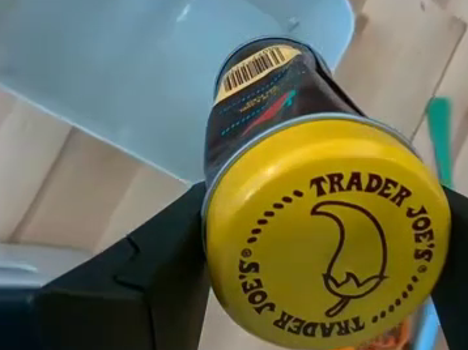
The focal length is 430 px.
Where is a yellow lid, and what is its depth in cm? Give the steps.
Position in the image: (326, 231)
Edges: (207, 234), (447, 234)
Apparent size = 447 − 207 = 240 px
Real size ≈ 4.5 cm
Depth = focal length × real size ÷ apparent size = 430 × 4.5 ÷ 240 = 8.1 cm
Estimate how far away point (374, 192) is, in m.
0.074
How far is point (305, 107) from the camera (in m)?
0.091
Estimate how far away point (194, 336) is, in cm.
8.3
